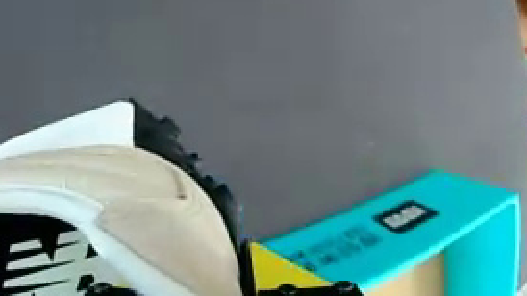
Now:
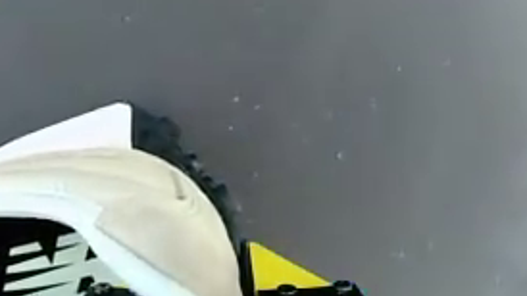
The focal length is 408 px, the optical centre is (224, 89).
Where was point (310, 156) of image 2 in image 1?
[55, 54]
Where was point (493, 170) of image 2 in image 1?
[180, 75]
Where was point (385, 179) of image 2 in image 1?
[96, 70]
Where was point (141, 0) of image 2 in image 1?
out of view
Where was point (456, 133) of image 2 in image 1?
[147, 49]
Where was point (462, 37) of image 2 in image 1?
out of view
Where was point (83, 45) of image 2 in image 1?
out of view
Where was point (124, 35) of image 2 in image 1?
out of view
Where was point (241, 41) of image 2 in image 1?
out of view
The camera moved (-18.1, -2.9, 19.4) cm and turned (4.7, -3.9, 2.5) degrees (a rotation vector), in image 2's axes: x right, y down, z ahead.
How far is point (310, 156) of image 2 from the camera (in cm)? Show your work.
In image 1: (55, 54)
Lens distortion: too large to triangulate
Estimated depth ~ 19.0 cm
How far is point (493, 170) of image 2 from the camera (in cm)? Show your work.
In image 1: (180, 75)
Lens distortion: too large to triangulate
Estimated depth ~ 20.7 cm
